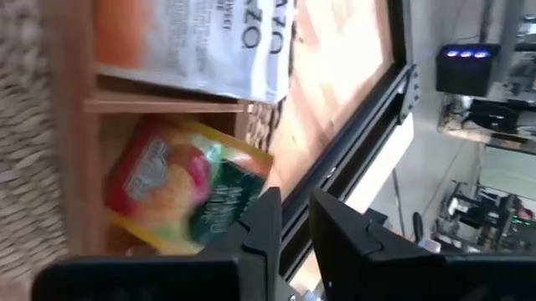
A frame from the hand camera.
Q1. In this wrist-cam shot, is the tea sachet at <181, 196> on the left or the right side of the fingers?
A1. Left

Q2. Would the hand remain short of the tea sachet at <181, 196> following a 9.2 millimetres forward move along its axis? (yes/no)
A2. Yes

